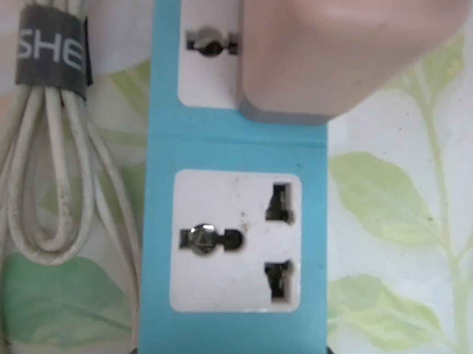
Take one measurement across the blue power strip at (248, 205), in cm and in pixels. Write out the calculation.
Physical size ≈ 4.7 cm
Edges: (145, 201), (326, 208)
Size in pixels = √((326 - 145)² + (208 - 201)²) = 181 px
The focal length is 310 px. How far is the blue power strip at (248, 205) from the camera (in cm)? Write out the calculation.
Distance from the camera = focal length · physical size / size in pixels = 310 · 4.7 / 181 = 8.0 cm
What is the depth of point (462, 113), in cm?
12.4
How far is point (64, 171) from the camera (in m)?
0.099
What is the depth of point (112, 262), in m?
0.107
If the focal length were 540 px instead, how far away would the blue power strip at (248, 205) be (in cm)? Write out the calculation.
Distance from the camera = focal length · physical size / size in pixels = 540 · 4.7 / 181 = 14.0 cm
